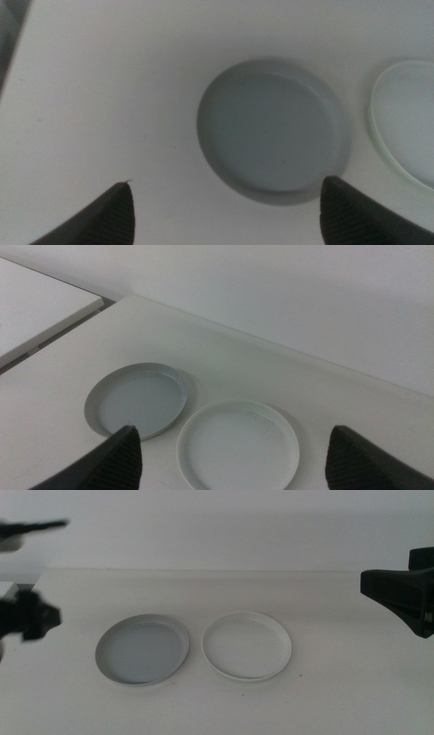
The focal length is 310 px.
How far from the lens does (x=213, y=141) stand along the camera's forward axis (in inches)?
14.33

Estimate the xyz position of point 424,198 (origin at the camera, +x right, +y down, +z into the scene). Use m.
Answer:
(0.238, 0.086, 0.358)

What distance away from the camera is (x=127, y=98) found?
1.242ft

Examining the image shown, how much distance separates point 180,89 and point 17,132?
0.191m

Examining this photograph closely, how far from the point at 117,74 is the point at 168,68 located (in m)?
0.066

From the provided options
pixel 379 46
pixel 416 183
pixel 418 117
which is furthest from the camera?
pixel 379 46

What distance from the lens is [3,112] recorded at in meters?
0.355

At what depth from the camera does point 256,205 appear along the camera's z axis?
13.30 inches

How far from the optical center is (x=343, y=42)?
453 millimetres

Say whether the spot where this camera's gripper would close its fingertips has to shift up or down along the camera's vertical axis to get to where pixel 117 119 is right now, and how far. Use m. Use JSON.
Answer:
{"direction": "up", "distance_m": 0.035}

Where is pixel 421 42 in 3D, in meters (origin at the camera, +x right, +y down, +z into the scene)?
(0.306, -0.124, 0.468)

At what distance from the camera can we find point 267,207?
13.30 inches

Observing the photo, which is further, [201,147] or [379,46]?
[379,46]

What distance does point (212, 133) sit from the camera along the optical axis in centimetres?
36.8

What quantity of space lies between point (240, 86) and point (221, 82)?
0.088 feet

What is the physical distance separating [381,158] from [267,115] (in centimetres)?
14.7

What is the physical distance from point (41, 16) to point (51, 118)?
15.8 centimetres

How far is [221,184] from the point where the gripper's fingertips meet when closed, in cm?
22.9

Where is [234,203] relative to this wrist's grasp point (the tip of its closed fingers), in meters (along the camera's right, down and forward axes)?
(0.012, 0.059, 0.218)

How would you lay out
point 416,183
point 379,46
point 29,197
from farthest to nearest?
point 379,46, point 416,183, point 29,197

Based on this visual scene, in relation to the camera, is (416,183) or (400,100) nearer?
(416,183)

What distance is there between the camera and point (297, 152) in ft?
1.207

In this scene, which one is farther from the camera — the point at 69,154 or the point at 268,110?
the point at 268,110

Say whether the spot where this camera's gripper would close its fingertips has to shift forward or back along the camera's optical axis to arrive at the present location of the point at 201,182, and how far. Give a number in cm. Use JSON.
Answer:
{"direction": "forward", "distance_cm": 22.4}

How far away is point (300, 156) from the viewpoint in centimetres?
36.6

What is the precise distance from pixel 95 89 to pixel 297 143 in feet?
0.838

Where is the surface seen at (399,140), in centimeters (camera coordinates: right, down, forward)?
(22.6, 2.1, 38.8)
